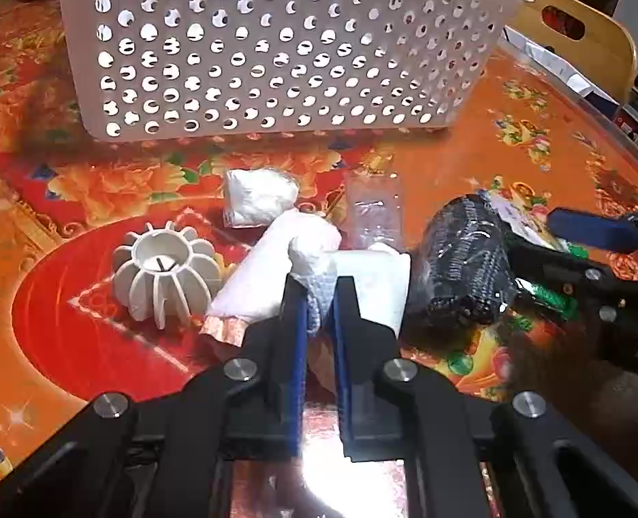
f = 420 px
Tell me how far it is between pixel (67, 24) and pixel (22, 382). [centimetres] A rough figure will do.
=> 16
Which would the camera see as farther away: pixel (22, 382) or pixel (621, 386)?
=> pixel (621, 386)
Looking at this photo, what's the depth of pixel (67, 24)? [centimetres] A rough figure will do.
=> 15
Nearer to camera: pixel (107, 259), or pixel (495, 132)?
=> pixel (107, 259)
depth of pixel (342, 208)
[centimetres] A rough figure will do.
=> 23
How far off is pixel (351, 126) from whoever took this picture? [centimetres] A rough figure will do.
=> 26
